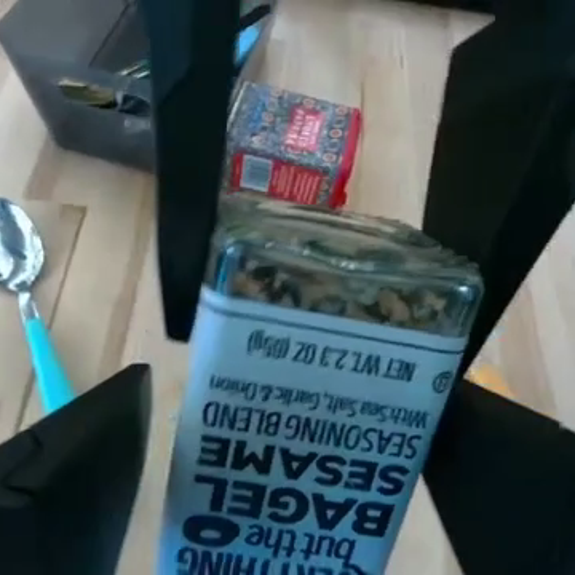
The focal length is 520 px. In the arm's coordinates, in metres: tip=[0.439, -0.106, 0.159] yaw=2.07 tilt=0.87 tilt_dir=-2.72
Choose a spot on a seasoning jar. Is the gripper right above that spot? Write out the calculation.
Seasoning jar: pixel (315, 408)
Spot straight below the gripper: (279, 382)
Gap right in the picture ≈ -0.001 m
Gap up in the picture ≈ -0.014 m
Picture right, in the arm's axes = (cos(yaw), sin(yaw)) = (cos(2.07), sin(2.07)) = (-0.479, 0.878)
Picture up, in the arm's axes = (-sin(yaw), cos(yaw)) = (-0.878, -0.479)
Move = gap right × picture right + gap up × picture up = -0.001 × (-0.479, 0.878) + (-0.014) × (-0.878, -0.479) = (0.013, 0.006) m
New position = tip + move = (0.439, -0.106) + (0.013, 0.006) = (0.452, -0.100) m
Length of the move = √(0.013² + 0.006²) = 0.014 m
Lined up (within 0.02 m)? 0.014 < 0.02, so yes
